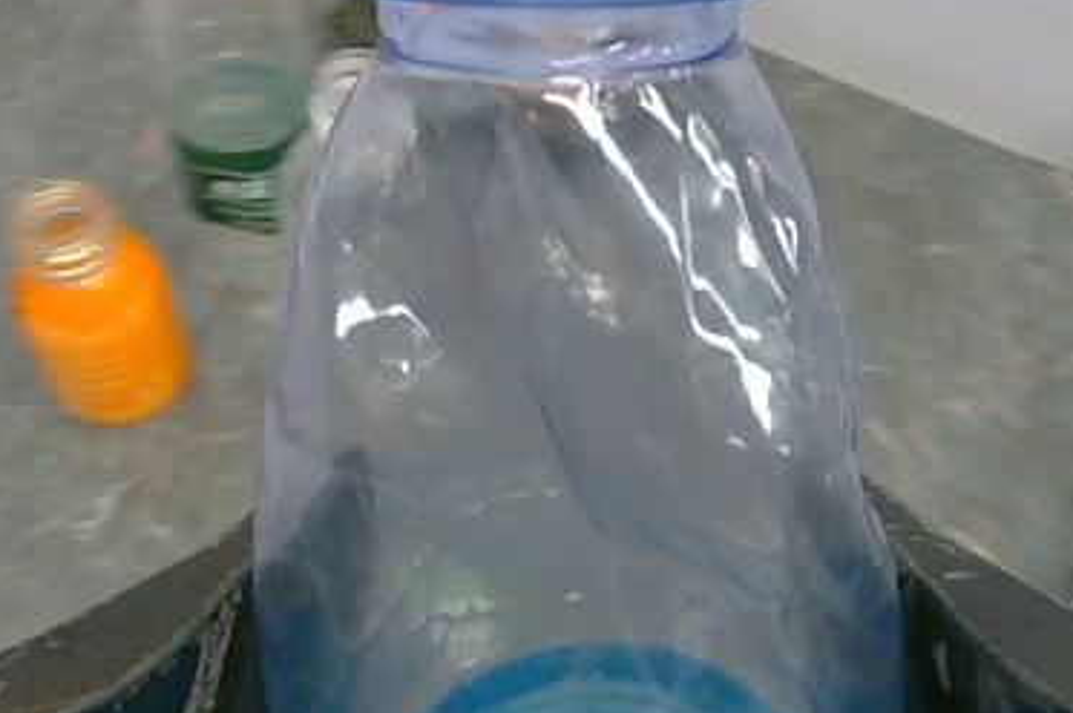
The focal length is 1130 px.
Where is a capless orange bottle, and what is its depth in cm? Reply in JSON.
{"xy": [99, 317], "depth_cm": 46.4}
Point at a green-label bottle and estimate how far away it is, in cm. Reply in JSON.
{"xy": [240, 38], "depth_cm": 45.2}
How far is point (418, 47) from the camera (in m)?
0.09
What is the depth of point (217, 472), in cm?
51.3
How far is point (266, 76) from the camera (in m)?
0.47
